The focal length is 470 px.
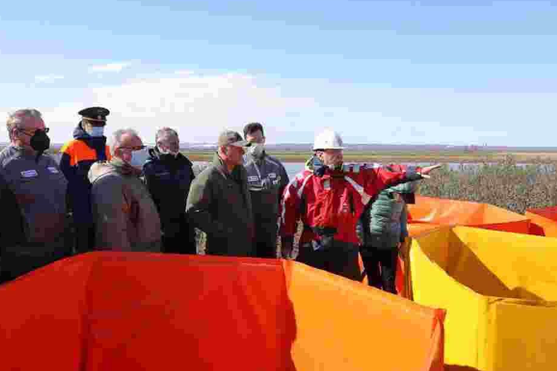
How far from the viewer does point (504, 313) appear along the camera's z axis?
284 centimetres

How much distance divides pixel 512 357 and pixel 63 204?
10.4 feet

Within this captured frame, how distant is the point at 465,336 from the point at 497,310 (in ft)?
1.25

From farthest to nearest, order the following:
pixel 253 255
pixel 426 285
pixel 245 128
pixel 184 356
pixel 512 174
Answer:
pixel 512 174, pixel 245 128, pixel 253 255, pixel 426 285, pixel 184 356

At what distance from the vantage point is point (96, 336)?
313 centimetres

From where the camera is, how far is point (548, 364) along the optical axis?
2.76 meters

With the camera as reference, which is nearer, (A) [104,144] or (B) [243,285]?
(B) [243,285]

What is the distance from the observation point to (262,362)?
3.23m

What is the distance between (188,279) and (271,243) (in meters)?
2.39

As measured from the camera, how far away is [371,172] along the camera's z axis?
4562mm

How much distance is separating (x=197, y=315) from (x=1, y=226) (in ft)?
4.64

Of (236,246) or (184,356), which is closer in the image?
(184,356)

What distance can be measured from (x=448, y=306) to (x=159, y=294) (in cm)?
210

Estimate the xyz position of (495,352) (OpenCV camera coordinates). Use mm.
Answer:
(1354, 1044, 2900)

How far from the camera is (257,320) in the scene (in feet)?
10.6

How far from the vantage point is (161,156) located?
15.6ft

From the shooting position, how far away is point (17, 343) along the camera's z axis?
9.38 ft

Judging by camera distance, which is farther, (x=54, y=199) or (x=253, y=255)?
(x=253, y=255)

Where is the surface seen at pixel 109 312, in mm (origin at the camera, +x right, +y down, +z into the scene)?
(-1136, 856, 3159)

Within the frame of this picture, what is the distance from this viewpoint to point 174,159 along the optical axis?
15.8 ft

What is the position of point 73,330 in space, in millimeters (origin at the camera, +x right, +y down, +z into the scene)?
(-1335, 945, 3071)

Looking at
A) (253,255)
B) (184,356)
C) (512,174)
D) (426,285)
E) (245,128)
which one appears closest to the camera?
(184,356)

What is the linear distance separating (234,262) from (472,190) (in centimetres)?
1445
